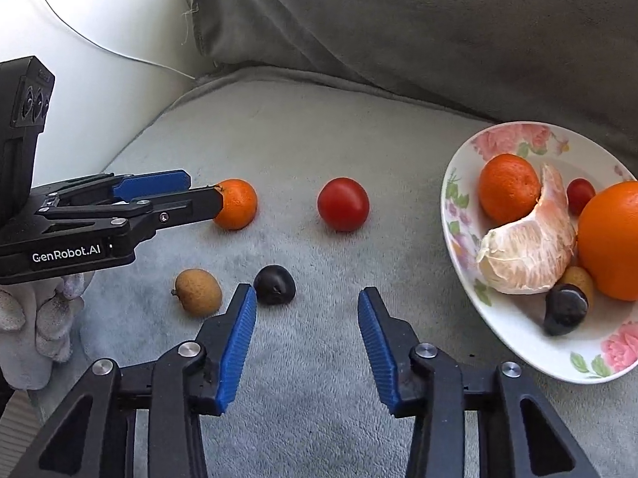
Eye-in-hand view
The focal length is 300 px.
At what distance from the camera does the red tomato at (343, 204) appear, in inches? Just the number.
6.8

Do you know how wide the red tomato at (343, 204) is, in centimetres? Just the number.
3.1

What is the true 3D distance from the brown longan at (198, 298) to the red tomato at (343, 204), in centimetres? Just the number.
10.0

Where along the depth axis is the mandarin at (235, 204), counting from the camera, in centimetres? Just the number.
19.7

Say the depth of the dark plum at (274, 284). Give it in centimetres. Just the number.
15.8

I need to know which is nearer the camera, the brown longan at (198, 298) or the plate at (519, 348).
plate

